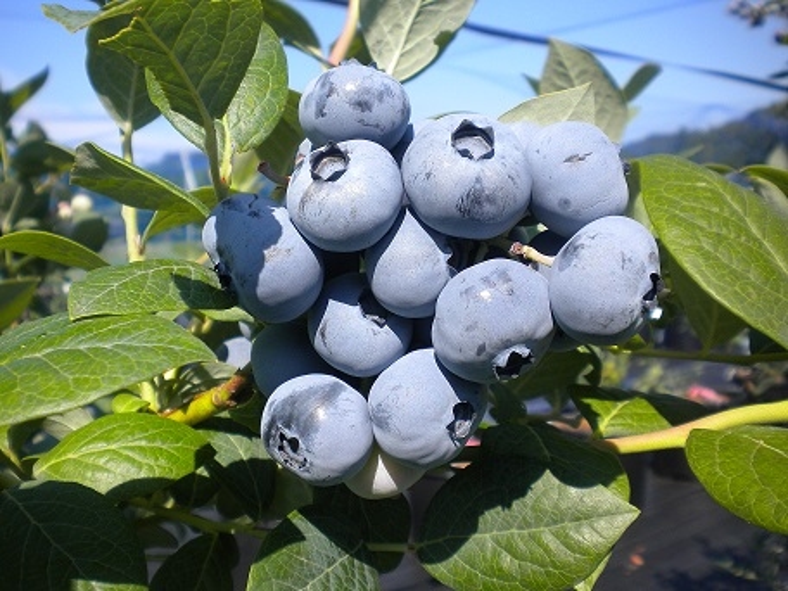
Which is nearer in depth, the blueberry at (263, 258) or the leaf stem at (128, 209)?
the blueberry
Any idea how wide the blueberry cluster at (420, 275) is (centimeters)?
5.5 centimetres
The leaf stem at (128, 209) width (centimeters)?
0.3 centimetres
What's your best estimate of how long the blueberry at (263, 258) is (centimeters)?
1.8 centimetres
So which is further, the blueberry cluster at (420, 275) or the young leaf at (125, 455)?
the young leaf
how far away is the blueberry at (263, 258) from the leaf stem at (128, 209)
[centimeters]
8.6 centimetres
